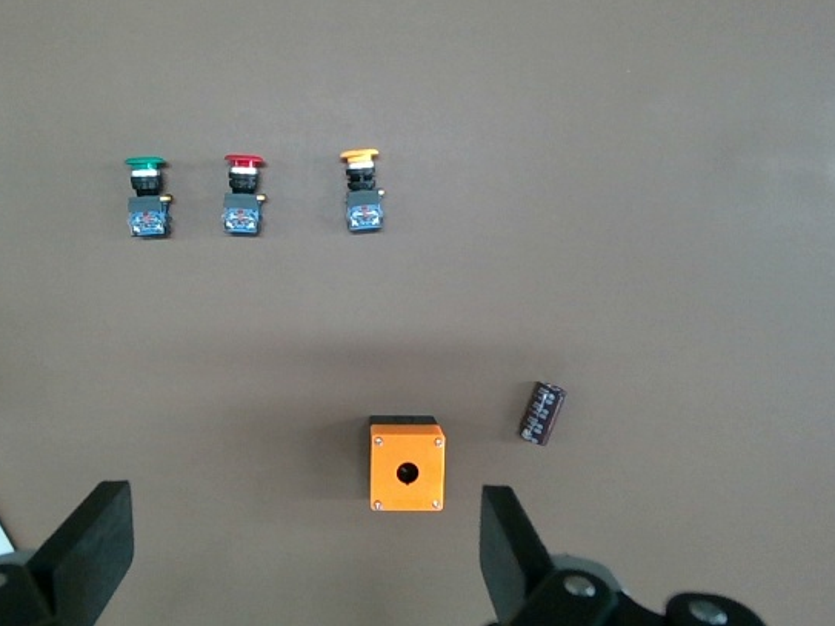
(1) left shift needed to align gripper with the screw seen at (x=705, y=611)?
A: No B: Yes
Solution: A
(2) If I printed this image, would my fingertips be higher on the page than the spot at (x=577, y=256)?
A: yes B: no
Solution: B
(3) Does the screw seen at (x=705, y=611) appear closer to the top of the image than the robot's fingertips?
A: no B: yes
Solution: A
